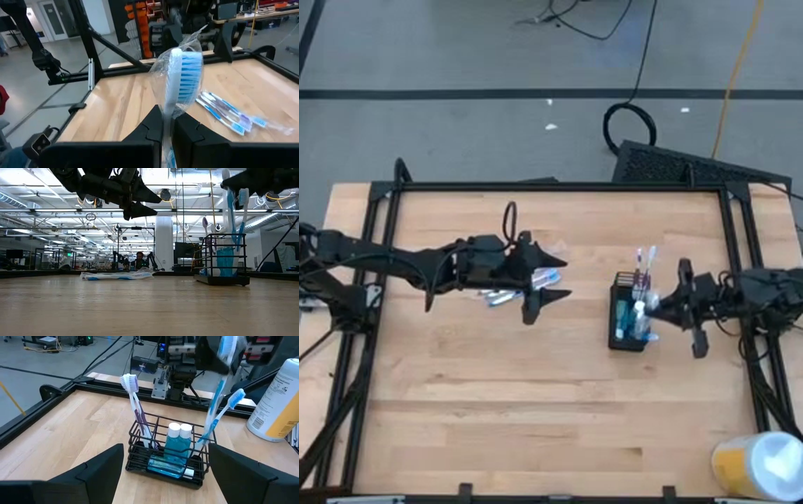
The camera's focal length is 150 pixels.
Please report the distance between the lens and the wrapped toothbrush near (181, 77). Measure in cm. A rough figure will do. 8 cm
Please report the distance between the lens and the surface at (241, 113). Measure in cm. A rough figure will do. 37 cm
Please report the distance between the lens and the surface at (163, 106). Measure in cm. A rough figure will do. 9 cm
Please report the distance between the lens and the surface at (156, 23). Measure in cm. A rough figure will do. 27 cm
